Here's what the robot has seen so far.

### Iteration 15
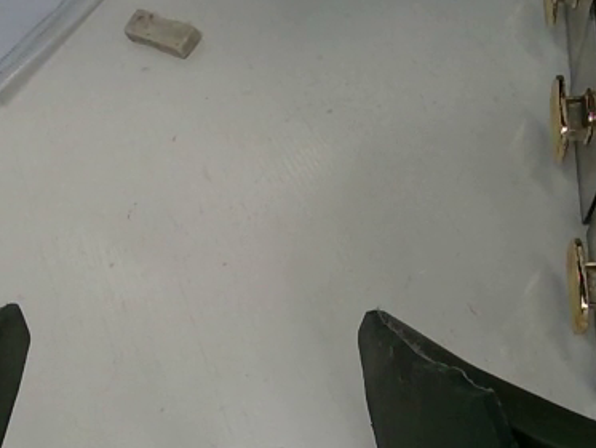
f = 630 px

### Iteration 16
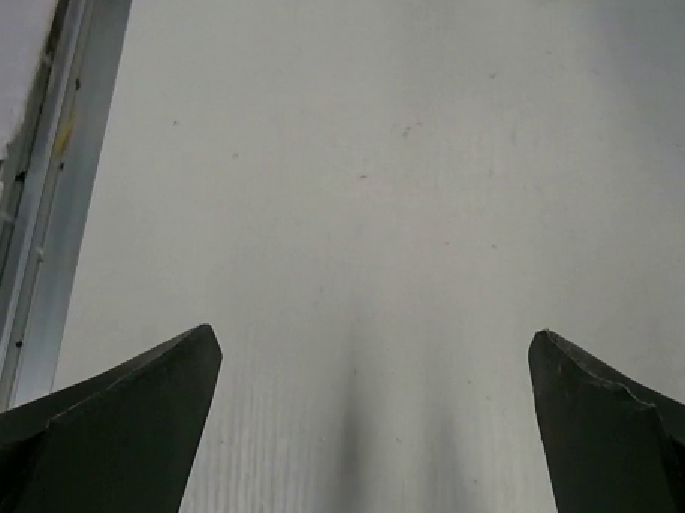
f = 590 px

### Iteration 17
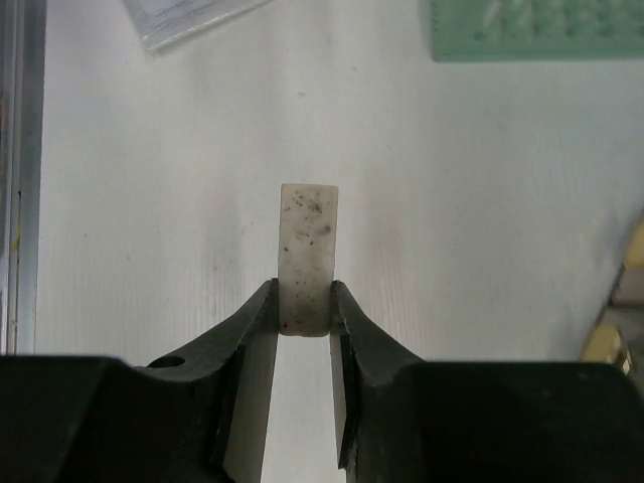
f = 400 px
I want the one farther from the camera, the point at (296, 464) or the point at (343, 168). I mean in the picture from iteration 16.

the point at (343, 168)

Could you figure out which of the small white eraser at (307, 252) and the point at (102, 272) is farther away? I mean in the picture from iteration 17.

the point at (102, 272)

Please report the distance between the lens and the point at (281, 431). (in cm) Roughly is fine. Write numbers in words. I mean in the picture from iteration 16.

twenty-five centimetres

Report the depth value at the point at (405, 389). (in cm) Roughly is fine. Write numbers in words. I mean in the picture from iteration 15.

twelve centimetres

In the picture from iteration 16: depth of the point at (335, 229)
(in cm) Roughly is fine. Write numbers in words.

twenty-eight centimetres

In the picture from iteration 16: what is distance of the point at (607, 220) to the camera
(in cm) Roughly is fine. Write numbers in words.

twenty-seven centimetres

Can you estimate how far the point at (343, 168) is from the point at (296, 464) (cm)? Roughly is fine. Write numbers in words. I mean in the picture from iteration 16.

fourteen centimetres

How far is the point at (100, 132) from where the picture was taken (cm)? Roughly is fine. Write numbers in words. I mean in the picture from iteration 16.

thirty-two centimetres

